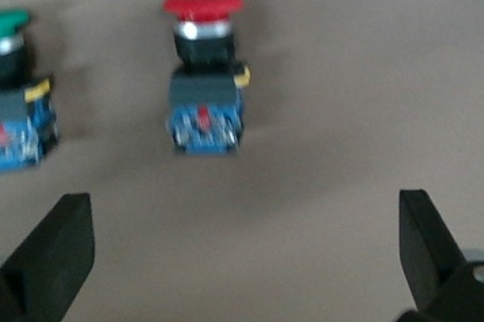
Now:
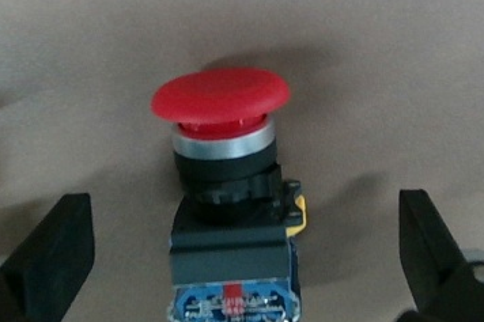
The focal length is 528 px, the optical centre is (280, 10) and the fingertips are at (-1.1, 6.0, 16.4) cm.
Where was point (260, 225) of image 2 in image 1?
[220, 76]
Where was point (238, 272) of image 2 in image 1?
[207, 102]
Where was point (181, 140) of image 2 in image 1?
[178, 26]
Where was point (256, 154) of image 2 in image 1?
[221, 37]
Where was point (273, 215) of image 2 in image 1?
[228, 70]
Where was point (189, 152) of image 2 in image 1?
[182, 33]
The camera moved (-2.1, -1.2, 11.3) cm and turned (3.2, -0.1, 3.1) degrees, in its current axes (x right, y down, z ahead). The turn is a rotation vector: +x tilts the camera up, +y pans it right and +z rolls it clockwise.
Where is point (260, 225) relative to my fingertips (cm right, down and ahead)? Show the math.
Same point in image 1: (220, 76)
Lens distortion: small
Without the rotation = (220, 76) rotated by (-3.2, 0.1, -3.1) degrees = (225, 109)
Parallax in y = 109 − 225 = -116 px
Pixels from centre = 109 − 10 = 99 px
Depth = (focal length × move down − pixels from centre × move ahead) / parallax = (528 × (-1.2) − 99 × 11.3) / (-116) = (-633.6 − 1118.7) / (-116) = -1752.3 / (-116) = 15.1 cm
Right of the camera = (x − centre x) × depth / focal length = (260 − 280) × 15.1 / 528 = -0.6 cm
Down from the camera = (y − centre y) × depth / focal length = (225 − 10) × 15.1 / 528 = 6.1 cm
Offset = (right, down, depth) − fingertips = (-0.6, 6.1, 15.1) − (-1.1, 6.0, 16.4) = (0.5, 0.1, -1.3) cm
Between the fingers? yes
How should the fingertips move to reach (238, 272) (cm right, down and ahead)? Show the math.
Same point in image 1: (207, 102)
Lens distortion: small
Without the rotation = (207, 102) rotated by (-3.2, 0.1, -3.1) degrees = (213, 137)
Parallax in y = 137 − 272 = -135 px
Pixels from centre = 137 − 10 = 127 px
Depth = (focal length × move down − pixels from centre × move ahead) / parallax = (528 × (-1.2) − 127 × 11.3) / (-135) = (-633.6 − 1435.1) / (-135) = -2068.7 / (-135) = 15.3 cm
Right of the camera = (x − centre x) × depth / focal length = (238 − 280) × 15.3 / 528 = -1.2 cm
Down from the camera = (y − centre y) × depth / focal length = (272 − 10) × 15.3 / 528 = 7.6 cm
Offset = (right, down, depth) − fingertips = (-1.2, 7.6, 15.3) − (-1.1, 6.0, 16.4) = (-0.1, 1.6, -1.1) cm
Between the fingers? maybe
